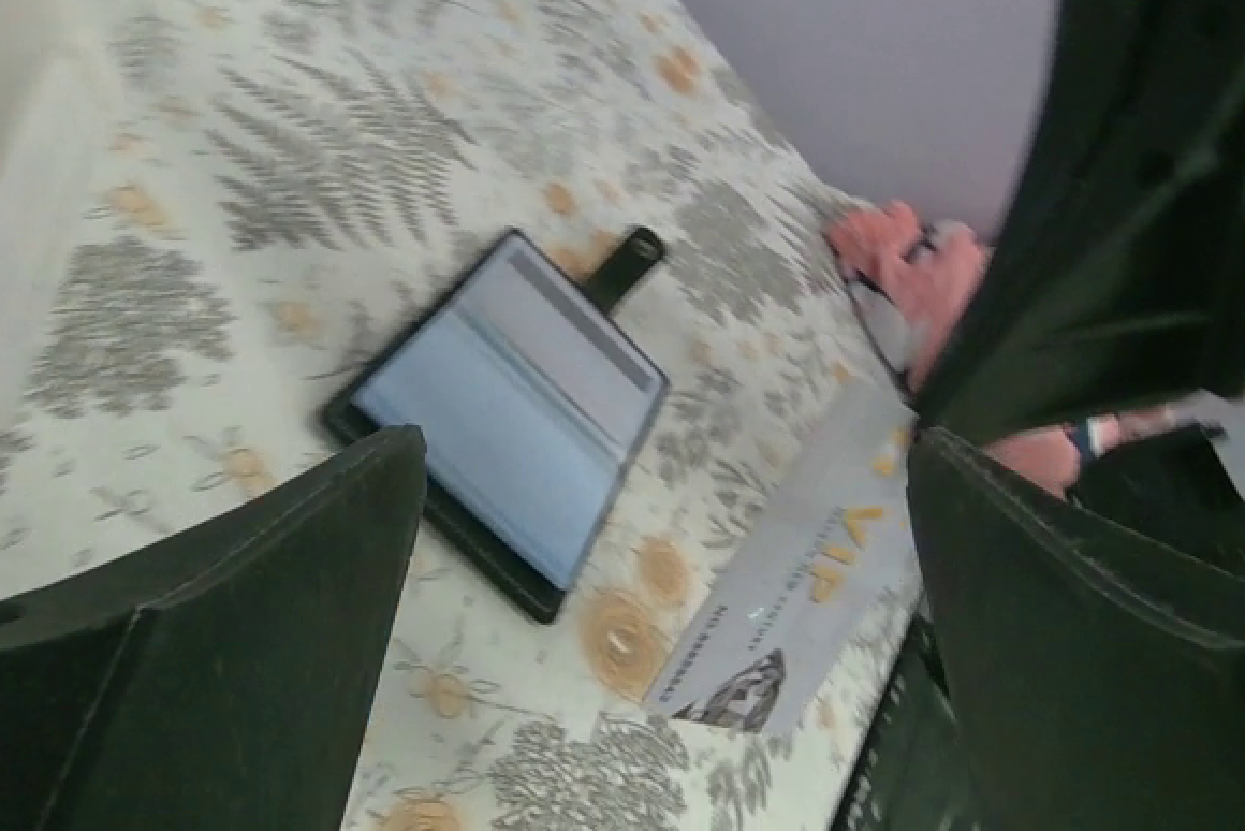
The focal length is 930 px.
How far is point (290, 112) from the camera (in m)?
0.37
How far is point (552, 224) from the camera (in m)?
0.45
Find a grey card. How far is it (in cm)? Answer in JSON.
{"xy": [825, 552], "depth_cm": 20.9}
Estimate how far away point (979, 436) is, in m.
0.22
